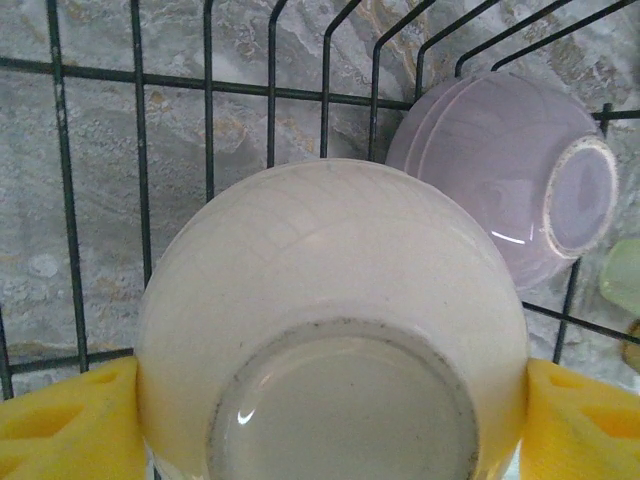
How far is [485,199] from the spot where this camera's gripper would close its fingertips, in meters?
0.103

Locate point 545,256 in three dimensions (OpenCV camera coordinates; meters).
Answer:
(0.092, 0.007, 0.163)

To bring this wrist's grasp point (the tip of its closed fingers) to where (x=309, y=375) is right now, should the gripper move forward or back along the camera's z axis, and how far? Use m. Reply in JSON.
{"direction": "back", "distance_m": 0.022}

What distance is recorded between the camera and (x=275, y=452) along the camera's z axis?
7.3cm

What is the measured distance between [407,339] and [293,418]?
1.01 inches

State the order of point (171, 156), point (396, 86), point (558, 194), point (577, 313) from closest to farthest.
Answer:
point (558, 194) < point (171, 156) < point (396, 86) < point (577, 313)

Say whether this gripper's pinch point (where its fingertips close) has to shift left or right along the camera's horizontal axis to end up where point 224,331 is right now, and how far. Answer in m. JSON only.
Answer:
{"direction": "left", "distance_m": 0.019}

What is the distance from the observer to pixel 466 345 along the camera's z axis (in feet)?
0.242

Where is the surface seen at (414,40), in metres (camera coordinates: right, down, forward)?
(0.049, -0.109, 0.212)

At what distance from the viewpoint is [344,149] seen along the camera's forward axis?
0.687 feet

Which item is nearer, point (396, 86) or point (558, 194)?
point (558, 194)

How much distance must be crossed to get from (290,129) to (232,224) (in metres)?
0.128

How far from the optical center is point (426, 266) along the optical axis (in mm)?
75

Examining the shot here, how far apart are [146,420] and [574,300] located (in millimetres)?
353

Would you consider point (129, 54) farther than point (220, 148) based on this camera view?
No

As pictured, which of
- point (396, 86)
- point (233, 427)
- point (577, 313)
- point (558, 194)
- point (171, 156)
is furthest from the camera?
point (577, 313)

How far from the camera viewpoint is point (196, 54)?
0.170 meters

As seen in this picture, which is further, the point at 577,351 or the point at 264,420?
the point at 577,351

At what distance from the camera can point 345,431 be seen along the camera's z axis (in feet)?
0.243

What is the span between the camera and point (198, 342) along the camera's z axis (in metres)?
0.072

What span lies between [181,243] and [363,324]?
0.138 feet

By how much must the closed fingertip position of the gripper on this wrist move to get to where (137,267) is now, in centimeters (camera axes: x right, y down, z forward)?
(-8.7, -2.3, 8.7)

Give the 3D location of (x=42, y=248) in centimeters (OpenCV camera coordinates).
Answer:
(-11.8, 0.3, 16.2)

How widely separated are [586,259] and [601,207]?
0.617 ft

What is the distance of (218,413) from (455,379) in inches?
1.71

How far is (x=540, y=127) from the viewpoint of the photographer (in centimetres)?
15.4

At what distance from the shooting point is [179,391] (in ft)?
0.240
